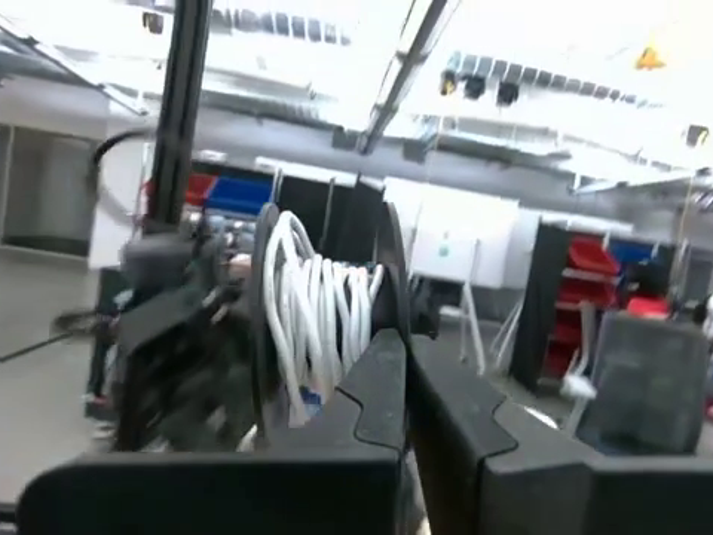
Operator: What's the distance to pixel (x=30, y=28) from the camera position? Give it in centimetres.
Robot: Approx. 448.4 centimetres.
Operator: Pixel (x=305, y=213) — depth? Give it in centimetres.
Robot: Approx. 413.3 centimetres.
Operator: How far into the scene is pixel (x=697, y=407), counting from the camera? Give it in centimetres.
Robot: Approx. 213.9 centimetres.
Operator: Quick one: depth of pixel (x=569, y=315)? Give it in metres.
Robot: Approx. 4.529 metres.
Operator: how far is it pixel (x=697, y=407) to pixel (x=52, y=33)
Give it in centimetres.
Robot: Approx. 576.3 centimetres.
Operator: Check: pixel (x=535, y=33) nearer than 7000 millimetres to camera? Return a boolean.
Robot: True
